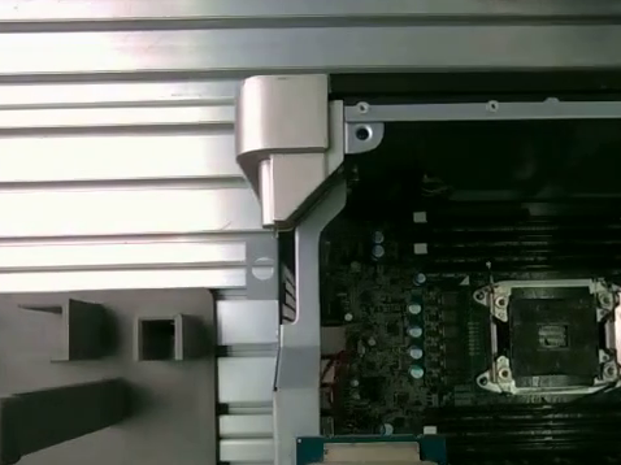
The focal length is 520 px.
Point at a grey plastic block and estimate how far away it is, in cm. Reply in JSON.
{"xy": [82, 320], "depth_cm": 33.0}
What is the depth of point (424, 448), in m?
0.158
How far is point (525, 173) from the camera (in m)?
0.296
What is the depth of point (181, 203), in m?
0.364
